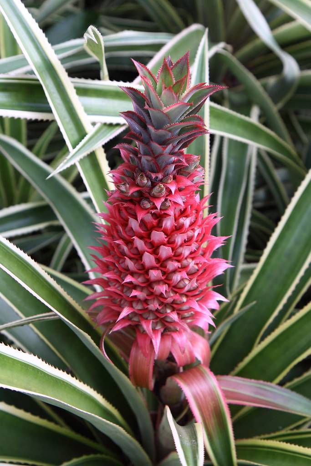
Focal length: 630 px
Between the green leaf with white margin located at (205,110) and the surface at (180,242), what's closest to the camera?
surface at (180,242)
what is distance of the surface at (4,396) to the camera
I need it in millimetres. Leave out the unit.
564
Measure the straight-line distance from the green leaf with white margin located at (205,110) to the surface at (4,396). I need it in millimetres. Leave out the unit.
312
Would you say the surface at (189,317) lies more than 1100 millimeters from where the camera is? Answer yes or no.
no
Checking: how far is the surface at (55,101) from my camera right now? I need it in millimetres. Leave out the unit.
538
